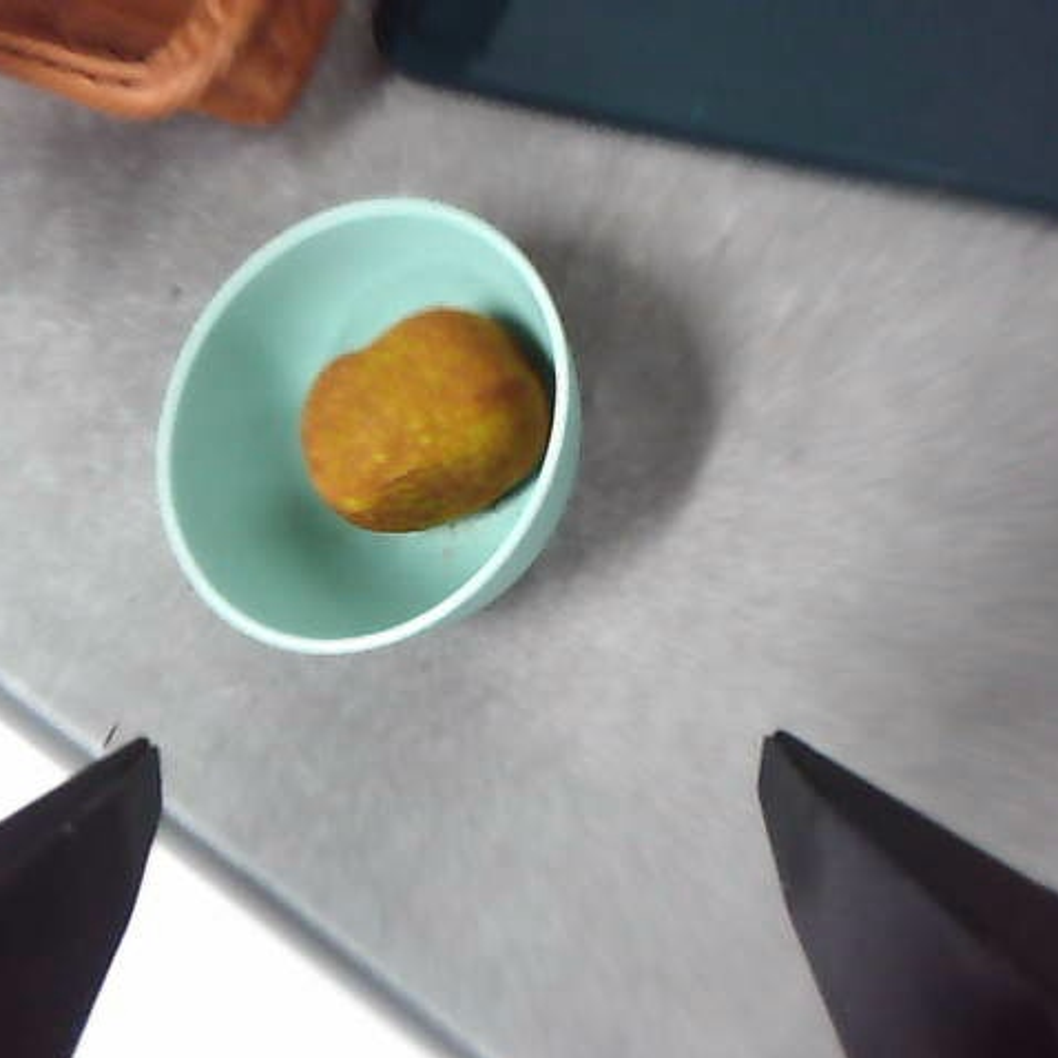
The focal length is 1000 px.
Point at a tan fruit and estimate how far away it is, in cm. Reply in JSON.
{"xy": [426, 421], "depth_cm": 25.5}
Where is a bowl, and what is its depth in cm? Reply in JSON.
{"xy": [302, 581], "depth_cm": 28.0}
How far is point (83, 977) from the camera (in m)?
0.102
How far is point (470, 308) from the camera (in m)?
0.282
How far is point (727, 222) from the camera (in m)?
0.280
